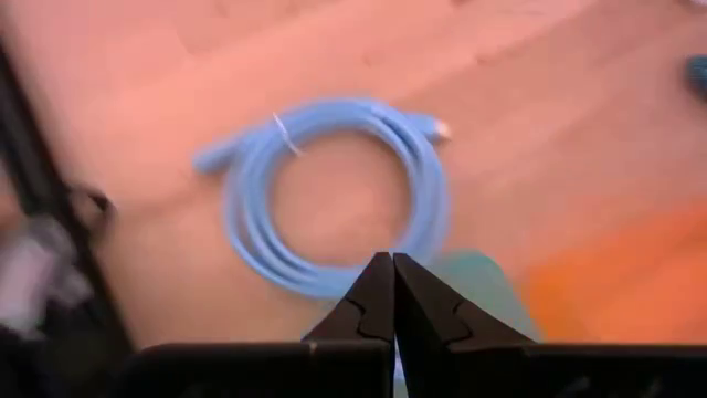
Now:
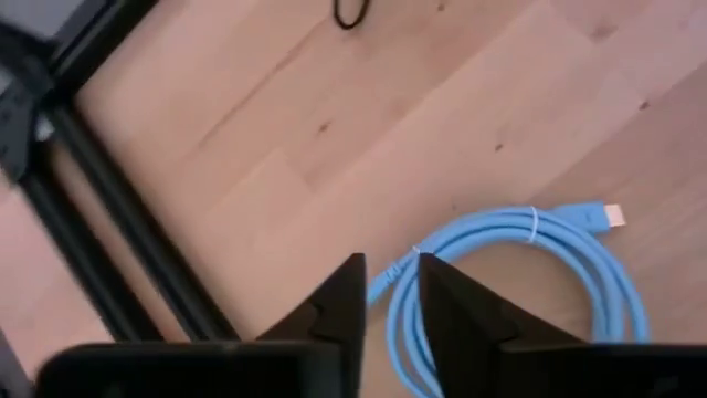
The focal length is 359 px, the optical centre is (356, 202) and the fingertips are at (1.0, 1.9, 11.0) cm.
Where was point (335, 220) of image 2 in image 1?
[209, 87]
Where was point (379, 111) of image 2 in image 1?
[275, 7]
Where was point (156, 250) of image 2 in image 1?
out of view
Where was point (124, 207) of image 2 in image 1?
out of view
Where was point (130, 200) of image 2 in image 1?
out of view
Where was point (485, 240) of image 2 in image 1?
[343, 127]
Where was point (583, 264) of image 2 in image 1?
[416, 167]
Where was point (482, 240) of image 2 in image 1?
[340, 126]
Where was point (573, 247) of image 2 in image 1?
[413, 150]
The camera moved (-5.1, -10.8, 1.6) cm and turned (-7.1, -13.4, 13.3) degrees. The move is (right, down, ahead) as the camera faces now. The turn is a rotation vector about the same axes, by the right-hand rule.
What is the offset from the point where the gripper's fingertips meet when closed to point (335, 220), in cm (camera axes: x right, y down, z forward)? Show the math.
Same point in image 1: (209, 87)
Lens distortion: small
Corrected for the turn = (209, 87) rotated by (7.1, 13.4, -13.3) degrees = (269, 73)
Disparity in y = 73 − 220 = -147 px
Pixels from centre = 73 − 202 = -129 px
Depth = (focal length × move down − pixels from centre × move ahead) ÷ disparity = (359 × (-10.8) − (-129) × 1.6) ÷ (-147) = (-3877.2 − (-206.4)) ÷ (-147) = -3670.8 ÷ (-147) = 25.0 cm
Right of the camera = (x − centre x) × depth ÷ focal length = (335 − 356) × 25.0 ÷ 359 = -1.5 cm
Down from the camera = (y − centre y) × depth ÷ focal length = (220 − 202) × 25.0 ÷ 359 = 1.3 cm
Offset = (right, down, depth) − fingertips = (-1.5, 1.3, 25.0) − (1.0, 1.9, 11.0) = (-2.5, -0.6, 14.0) cm
Between the fingers? no
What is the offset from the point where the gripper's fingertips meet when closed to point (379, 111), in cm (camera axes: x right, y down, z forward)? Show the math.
Same point in image 1: (275, 7)
Lens distortion: small
Corrected for the turn = (275, 7) rotated by (7.1, 13.4, -13.3) degrees = (308, -29)
Disparity in y = -29 − 111 = -140 px
Pixels from centre = -29 − 202 = -231 px
Depth = (focal length × move down − pixels from centre × move ahead) ÷ disparity = (359 × (-10.8) − (-231) × 1.6) ÷ (-140) = (-3877.2 − (-369.6)) ÷ (-140) = -3507.6 ÷ (-140) = 25.1 cm
Right of the camera = (x − centre x) × depth ÷ focal length = (379 − 356) × 25.1 ÷ 359 = 1.6 cm
Down from the camera = (y − centre y) × depth ÷ focal length = (111 − 202) × 25.1 ÷ 359 = -6.4 cm
Offset = (right, down, depth) − fingertips = (1.6, -6.4, 25.1) − (1.0, 1.9, 11.0) = (0.6, -8.3, 14.1) cm
Between the fingers? no
